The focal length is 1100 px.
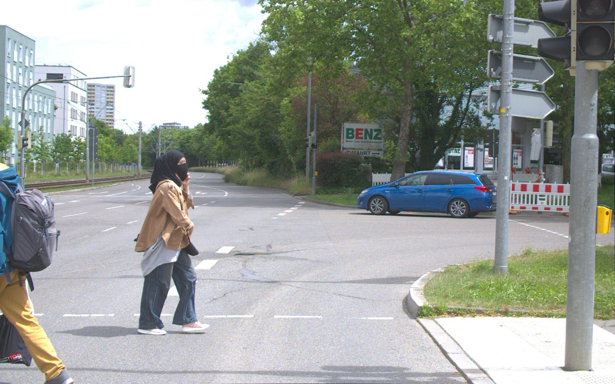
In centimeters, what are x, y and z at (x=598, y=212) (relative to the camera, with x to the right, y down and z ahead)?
(971, 82, 3636)

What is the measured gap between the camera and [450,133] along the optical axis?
53.1 metres

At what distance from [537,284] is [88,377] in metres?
6.85

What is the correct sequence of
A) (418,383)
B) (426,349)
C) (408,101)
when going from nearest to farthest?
(418,383), (426,349), (408,101)

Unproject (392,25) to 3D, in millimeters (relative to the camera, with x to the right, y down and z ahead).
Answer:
(3576, -6654, 45106)

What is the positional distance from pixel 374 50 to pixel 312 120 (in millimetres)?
8864

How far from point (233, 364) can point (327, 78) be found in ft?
166

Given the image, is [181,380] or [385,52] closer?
[181,380]

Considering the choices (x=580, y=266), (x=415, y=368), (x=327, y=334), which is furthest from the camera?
(x=580, y=266)

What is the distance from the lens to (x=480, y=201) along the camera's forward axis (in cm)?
3358

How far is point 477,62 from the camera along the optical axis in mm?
43162

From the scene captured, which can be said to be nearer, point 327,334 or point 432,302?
point 327,334

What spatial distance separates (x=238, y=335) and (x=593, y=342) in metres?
3.18

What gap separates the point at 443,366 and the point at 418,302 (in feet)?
10.1

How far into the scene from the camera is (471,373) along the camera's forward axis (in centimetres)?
816

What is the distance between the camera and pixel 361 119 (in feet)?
191

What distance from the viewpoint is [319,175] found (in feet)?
182

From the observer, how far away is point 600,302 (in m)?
11.7

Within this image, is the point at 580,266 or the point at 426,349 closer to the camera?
the point at 426,349

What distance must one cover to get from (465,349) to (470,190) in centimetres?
2494

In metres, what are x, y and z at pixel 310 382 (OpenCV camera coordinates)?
(0.03, 1.42, 8.08)

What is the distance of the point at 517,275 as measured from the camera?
46.1 ft

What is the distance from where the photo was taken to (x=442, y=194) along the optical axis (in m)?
34.1
